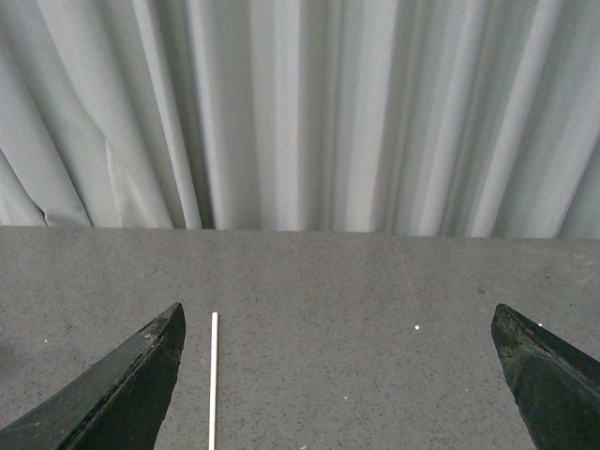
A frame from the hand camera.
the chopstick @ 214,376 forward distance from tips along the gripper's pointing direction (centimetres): 20.2
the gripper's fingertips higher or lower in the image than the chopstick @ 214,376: higher
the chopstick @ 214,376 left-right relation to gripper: left
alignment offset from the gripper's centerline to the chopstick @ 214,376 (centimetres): left: 10.5 / down: 28.1
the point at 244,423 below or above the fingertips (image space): below
